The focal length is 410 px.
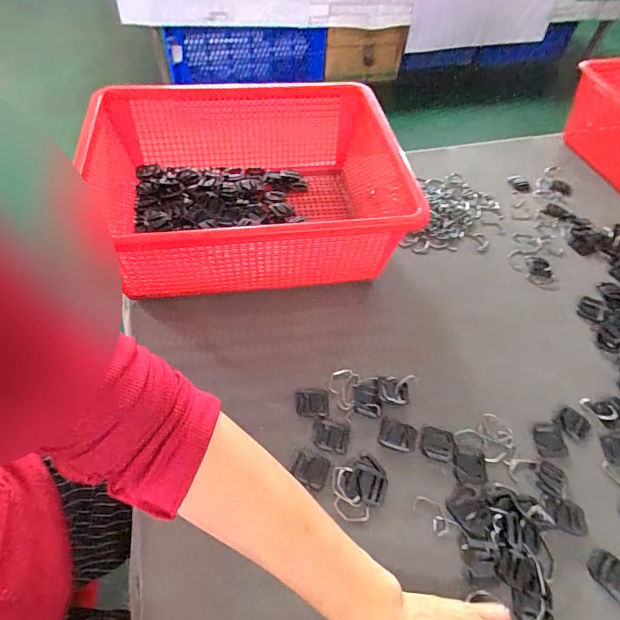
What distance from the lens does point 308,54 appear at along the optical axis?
2223 millimetres

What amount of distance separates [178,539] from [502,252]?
0.55 m

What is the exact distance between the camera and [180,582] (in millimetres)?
345

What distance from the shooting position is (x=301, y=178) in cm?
65.2

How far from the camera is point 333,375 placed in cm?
46.1

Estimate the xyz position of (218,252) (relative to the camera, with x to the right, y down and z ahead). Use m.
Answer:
(-0.096, -0.060, 0.436)

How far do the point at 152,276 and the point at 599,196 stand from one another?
709mm

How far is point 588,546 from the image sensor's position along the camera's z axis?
37.5 centimetres

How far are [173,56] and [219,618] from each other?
1974 mm

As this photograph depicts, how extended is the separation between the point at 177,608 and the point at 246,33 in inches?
80.49

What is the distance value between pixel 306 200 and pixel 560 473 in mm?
475

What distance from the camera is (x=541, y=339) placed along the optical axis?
512 mm

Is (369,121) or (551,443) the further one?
(369,121)

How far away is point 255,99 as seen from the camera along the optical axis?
584mm

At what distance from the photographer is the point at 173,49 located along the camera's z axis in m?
1.70

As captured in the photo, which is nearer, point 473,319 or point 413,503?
point 413,503

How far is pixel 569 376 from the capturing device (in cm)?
47.9

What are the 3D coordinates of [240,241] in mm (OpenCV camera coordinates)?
(-70, -69, 421)

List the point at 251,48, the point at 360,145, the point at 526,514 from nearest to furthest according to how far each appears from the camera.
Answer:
the point at 526,514
the point at 360,145
the point at 251,48

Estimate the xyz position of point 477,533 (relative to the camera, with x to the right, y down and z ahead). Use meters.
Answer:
(0.151, 0.201, 0.372)

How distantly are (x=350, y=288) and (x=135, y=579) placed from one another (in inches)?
14.71

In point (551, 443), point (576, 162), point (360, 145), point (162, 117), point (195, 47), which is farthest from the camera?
point (195, 47)

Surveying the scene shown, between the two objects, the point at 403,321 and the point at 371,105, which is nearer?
the point at 403,321
